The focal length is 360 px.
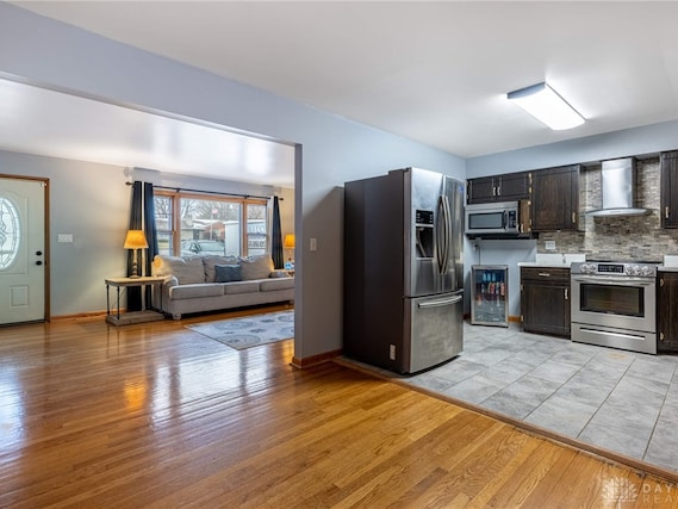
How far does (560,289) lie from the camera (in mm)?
4388

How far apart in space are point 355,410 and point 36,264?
223 inches

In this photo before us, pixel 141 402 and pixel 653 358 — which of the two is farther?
pixel 653 358

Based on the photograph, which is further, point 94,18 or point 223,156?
point 223,156

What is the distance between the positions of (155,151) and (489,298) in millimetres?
5342

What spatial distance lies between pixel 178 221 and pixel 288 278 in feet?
7.93

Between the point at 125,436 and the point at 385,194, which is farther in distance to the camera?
the point at 385,194

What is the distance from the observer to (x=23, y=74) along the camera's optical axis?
217 cm

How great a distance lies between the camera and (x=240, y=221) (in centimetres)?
803

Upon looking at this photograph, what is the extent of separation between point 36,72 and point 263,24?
1.36m

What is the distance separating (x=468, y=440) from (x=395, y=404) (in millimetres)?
635

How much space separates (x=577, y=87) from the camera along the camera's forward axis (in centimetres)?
307

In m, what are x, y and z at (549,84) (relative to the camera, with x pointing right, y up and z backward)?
(1.80, 1.45, -3.01)

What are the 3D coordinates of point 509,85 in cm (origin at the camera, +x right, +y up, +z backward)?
(146, 145, -303)

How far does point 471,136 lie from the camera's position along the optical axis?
450cm

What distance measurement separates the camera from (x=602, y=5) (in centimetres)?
203

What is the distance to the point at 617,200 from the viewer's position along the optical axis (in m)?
4.18

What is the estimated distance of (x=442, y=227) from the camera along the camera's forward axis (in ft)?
11.2

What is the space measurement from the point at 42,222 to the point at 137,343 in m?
2.89

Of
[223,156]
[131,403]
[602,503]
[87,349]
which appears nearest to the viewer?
[602,503]

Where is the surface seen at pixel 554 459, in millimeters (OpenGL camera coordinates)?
(1198, -1137, -1961)

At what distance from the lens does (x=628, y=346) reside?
3.85m

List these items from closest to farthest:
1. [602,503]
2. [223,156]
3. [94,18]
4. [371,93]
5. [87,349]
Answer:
[602,503] → [94,18] → [371,93] → [87,349] → [223,156]
